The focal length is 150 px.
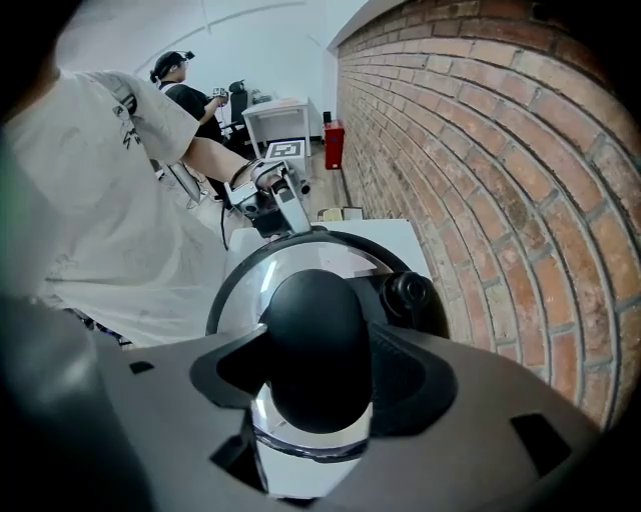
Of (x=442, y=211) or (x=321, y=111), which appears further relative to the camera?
(x=321, y=111)

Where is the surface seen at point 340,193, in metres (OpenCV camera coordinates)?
(0.219, -0.656, 1.627)

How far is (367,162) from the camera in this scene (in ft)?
2.878

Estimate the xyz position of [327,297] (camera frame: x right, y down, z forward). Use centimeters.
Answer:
(0.4, 3.1, 9.9)

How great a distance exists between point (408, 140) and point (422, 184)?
0.189 m

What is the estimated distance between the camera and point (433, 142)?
1.032ft

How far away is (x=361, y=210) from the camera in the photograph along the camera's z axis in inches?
38.29

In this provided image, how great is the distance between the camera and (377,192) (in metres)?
0.779

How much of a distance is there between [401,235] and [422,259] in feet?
0.321

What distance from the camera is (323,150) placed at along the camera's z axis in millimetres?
2150

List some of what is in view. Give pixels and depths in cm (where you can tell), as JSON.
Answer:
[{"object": "rounded black knob", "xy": [310, 321], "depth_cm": 9.4}, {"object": "shiny steel lid", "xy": [250, 291]}, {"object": "black valve", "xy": [407, 295]}]

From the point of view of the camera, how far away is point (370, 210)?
36.16 inches

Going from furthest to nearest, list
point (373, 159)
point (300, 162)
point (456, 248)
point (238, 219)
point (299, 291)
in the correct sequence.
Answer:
point (238, 219)
point (373, 159)
point (456, 248)
point (300, 162)
point (299, 291)

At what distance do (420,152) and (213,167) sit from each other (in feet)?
1.908

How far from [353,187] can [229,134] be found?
199.8 centimetres

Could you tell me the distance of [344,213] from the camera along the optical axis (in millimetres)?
975

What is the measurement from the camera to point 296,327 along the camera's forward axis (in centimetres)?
9.3

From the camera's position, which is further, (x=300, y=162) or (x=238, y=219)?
(x=238, y=219)
